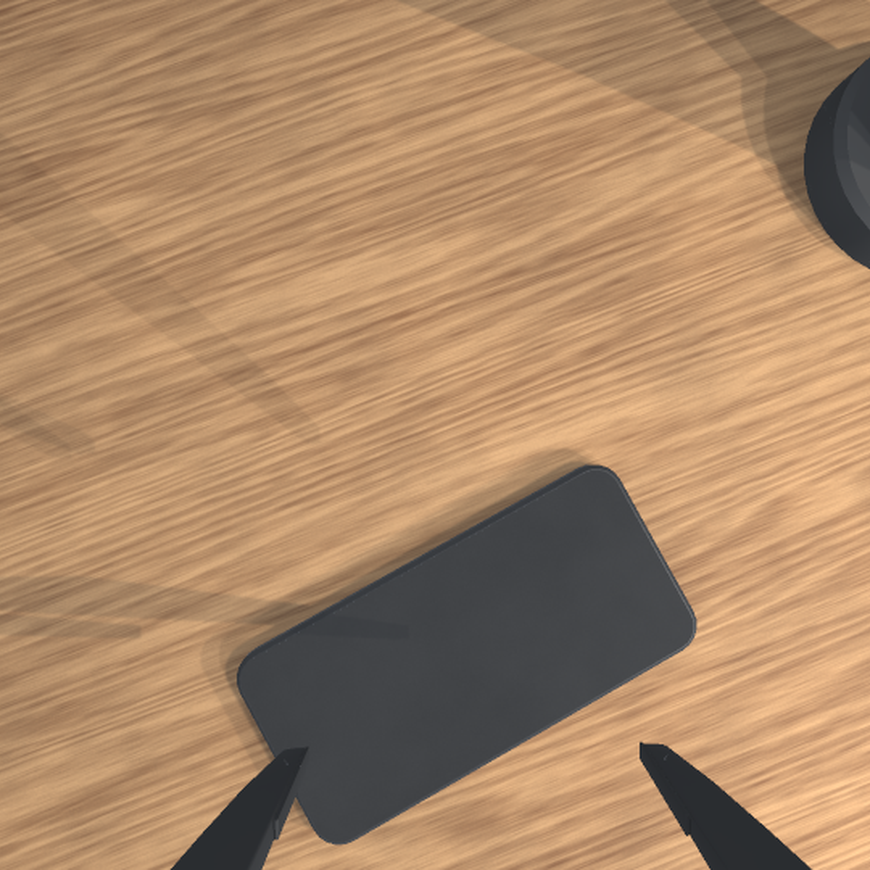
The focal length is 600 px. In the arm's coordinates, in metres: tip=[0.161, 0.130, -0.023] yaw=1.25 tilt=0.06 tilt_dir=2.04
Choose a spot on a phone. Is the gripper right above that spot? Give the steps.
Phone: at (468, 651)
Where the gripper would land: (456, 658)
Offset right in the image ~ 0.005 m
Offset up in the image ~ 0.002 m
Image right, in the arm's axes = (cos(yaw), sin(yaw)) = (cos(1.25), sin(1.25)) = (0.315, 0.949)
Image up, in the arm's axes = (-sin(yaw), cos(yaw)) = (-0.949, 0.315)
Move = offset right * image right + offset up * image up = 0.005 * (0.315, 0.949) + 0.002 * (-0.949, 0.315) = (0.000, 0.005) m
Target = tip + move = (0.161, 0.130) + (0.000, 0.005) = (0.161, 0.135) m
Length of the move = sqrt(0.000**2 + 0.005**2) = 0.005 m
Lined up (within 0.02 m)? 0.005 < 0.02, so yes
